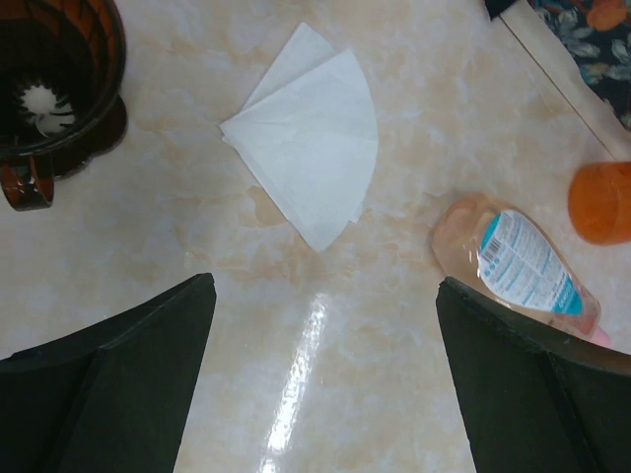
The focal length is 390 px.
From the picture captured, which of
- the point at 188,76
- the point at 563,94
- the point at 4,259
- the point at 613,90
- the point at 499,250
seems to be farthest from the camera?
the point at 563,94

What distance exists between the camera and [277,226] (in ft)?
0.926

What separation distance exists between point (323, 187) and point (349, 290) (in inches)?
3.24

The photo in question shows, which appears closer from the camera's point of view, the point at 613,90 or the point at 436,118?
the point at 436,118

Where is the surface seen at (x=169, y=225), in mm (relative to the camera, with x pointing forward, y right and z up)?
(254, -100, 8)

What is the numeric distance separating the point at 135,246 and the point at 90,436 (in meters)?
0.191

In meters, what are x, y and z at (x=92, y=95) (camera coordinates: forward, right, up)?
(0.190, -0.114, 0.071)

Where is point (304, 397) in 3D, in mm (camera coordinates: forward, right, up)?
(285, -12, -119)

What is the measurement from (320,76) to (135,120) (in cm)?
13.6

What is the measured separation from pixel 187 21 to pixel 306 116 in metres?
0.103

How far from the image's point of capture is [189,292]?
0.125m

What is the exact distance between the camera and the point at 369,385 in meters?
0.306

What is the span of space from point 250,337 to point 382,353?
0.109m

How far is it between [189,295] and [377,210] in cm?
21.3

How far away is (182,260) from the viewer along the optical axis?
0.257 metres

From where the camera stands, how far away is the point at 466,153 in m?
0.352

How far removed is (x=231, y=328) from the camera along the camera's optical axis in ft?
0.876

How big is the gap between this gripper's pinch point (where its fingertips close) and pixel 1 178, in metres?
0.144

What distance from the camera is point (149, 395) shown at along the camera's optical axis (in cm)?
9.7

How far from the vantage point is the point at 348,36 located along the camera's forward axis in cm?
31.0

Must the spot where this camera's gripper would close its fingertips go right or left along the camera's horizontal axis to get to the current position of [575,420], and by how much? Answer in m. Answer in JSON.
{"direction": "right", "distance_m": 0.043}

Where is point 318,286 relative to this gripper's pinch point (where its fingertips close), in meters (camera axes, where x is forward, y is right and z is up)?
(0.144, -0.002, -0.018)

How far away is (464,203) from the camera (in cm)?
31.9

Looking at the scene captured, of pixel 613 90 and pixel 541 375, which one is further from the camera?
pixel 613 90

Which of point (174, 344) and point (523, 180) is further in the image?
point (523, 180)

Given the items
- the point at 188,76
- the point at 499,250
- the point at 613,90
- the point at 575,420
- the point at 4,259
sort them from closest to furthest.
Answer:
the point at 575,420, the point at 4,259, the point at 188,76, the point at 499,250, the point at 613,90

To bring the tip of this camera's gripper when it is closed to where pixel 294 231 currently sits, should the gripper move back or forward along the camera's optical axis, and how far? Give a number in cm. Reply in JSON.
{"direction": "forward", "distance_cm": 13.7}
